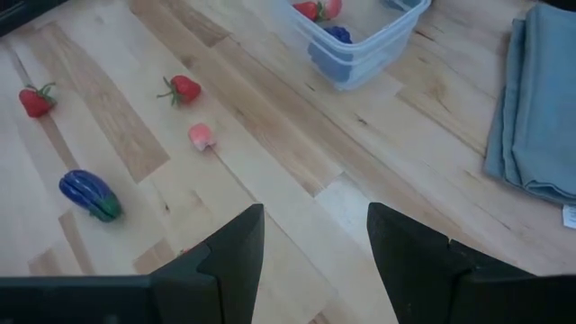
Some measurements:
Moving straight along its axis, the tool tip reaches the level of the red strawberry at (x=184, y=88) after 261 millimeters.
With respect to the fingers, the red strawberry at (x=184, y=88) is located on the left.
